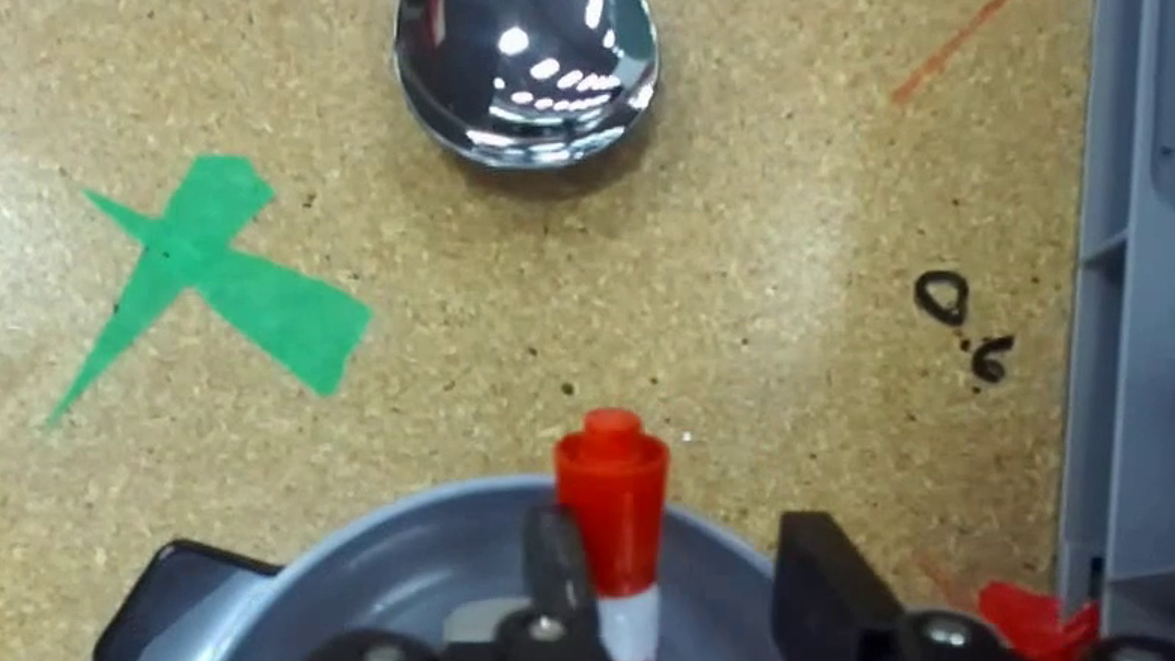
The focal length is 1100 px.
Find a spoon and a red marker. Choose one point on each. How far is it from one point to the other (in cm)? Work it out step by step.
Spoon: at (525, 33), depth ≈ 23.0 cm
Red marker: at (613, 459), depth ≈ 16.3 cm
Difference in the image plane ≈ 8.9 cm
Depth difference = 23.0 − 16.3 = 6.7 cm
Straight-line distance = √(difference in the image plane² + depth difference²) = √(8.9² + 6.7²) = 11.1 cm
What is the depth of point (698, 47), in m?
0.267
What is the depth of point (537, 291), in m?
0.253
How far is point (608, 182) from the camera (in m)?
0.258
